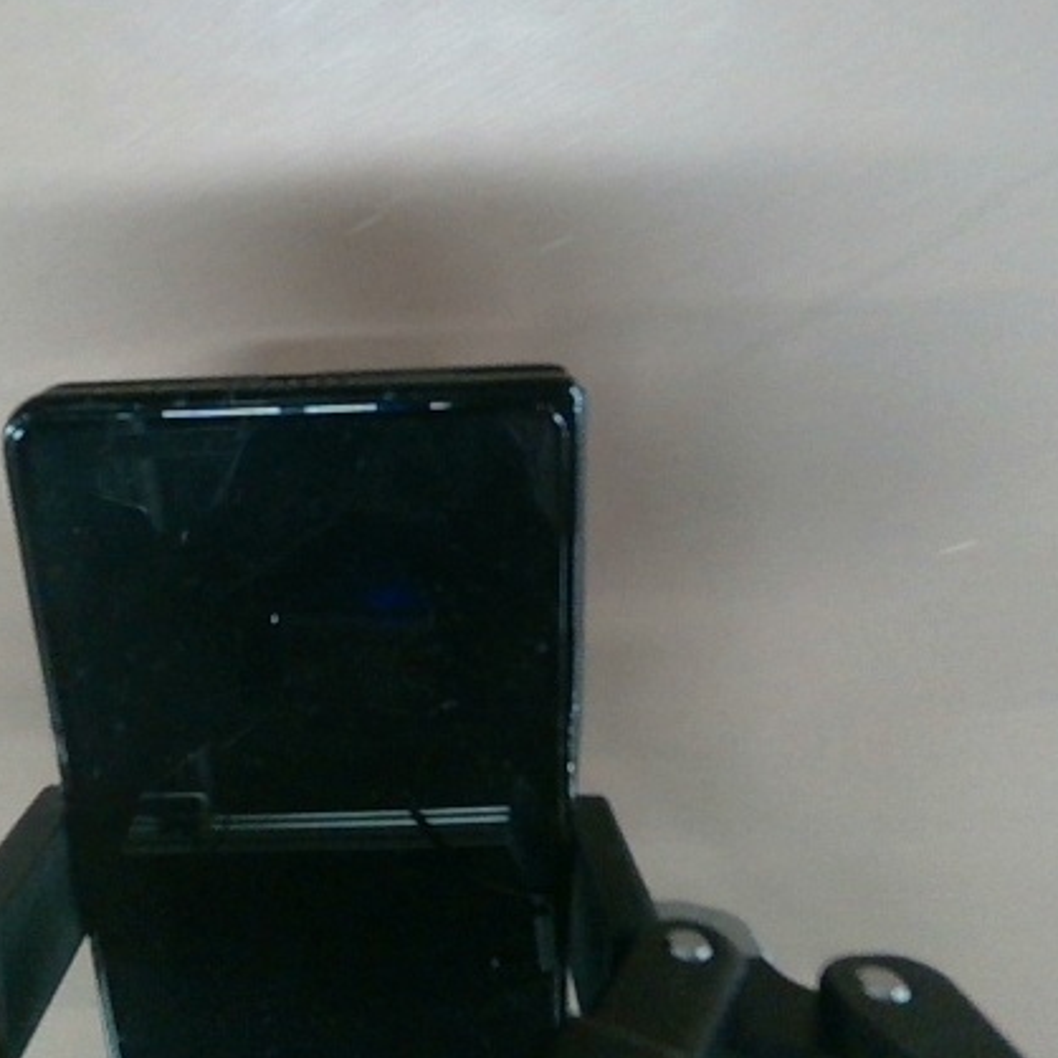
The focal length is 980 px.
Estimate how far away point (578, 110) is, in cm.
17.3
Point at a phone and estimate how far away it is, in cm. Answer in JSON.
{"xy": [304, 583], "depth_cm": 12.3}
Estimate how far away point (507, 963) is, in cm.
13.6
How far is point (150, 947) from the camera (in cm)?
13.7
